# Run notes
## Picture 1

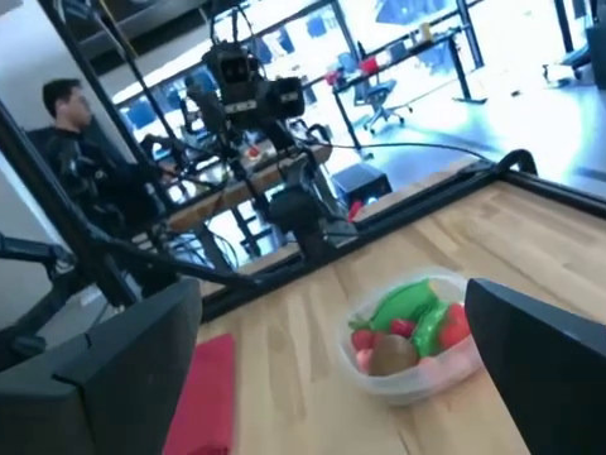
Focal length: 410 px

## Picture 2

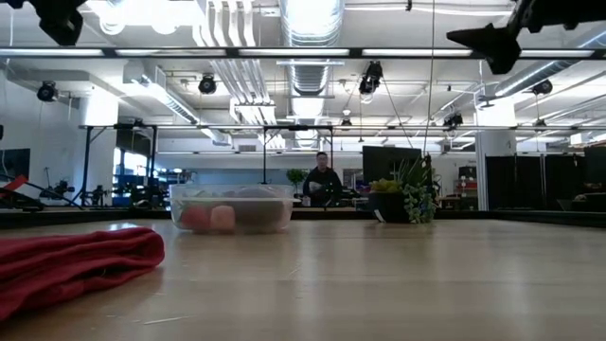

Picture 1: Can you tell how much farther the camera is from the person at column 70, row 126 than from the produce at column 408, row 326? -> It's 1.73 m farther away.
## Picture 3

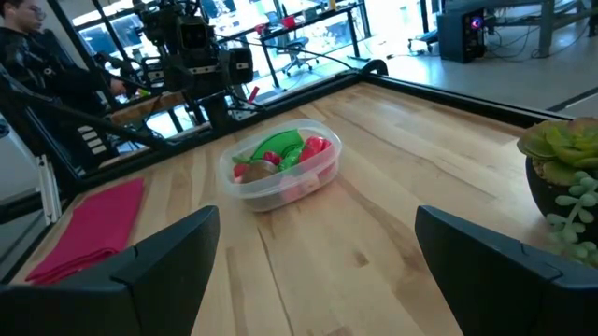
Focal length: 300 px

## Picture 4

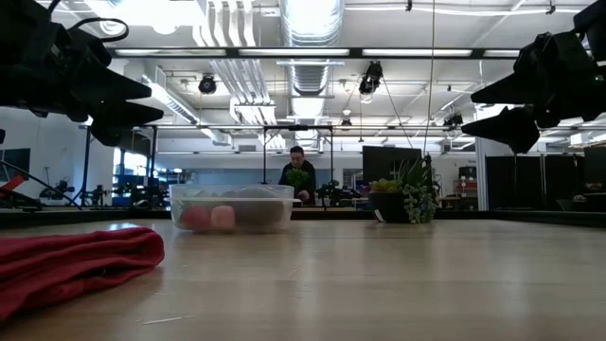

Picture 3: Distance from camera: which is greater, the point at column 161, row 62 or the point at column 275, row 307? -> That's the point at column 161, row 62.
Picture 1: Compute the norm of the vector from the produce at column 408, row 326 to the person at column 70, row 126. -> Best guess: 2.29 m.
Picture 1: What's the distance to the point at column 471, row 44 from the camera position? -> It's roughly 4.17 m from the lens.
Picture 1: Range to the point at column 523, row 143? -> The camera is 2.94 m from the point at column 523, row 143.
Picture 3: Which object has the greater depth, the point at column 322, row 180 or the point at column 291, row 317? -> The point at column 322, row 180 is more distant.
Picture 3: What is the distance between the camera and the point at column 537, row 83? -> 2.30 m or so.
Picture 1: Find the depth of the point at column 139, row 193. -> Approximately 2.17 m.
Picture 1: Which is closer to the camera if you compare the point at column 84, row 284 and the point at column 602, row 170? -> The point at column 84, row 284 is nearer the lens.
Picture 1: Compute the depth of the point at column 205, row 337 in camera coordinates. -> It's roughly 0.73 m from the lens.
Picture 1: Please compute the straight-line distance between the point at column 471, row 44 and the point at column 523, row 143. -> I'd say 1.77 m.
